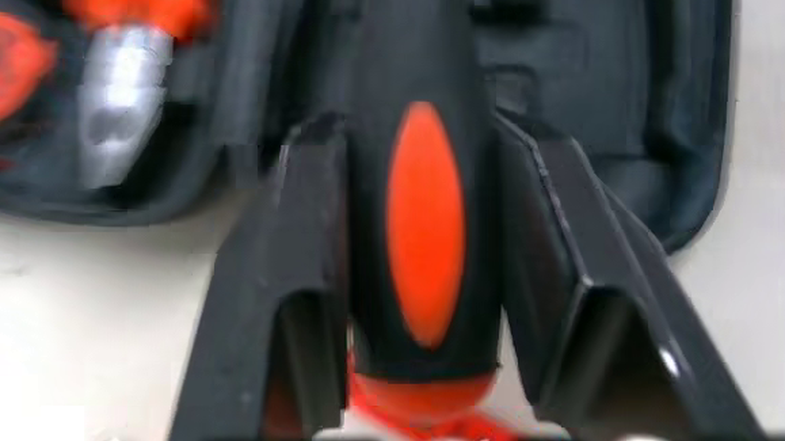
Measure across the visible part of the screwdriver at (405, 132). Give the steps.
Real size ≈ 2.1 cm
Endpoints: (349, 134), (494, 131)
Size in pixels = √((494 - 349)² + (134 - 131)²) = 145 px
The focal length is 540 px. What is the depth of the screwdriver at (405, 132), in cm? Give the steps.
Distance from the camera = focal length · real size / size in pixels = 540 · 2.1 / 145 = 7.8 cm
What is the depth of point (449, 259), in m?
0.073
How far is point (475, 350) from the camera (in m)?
0.075
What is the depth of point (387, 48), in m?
0.081
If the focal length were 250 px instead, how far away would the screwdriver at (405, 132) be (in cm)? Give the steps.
Distance from the camera = focal length · real size / size in pixels = 250 · 2.1 / 145 = 3.6 cm
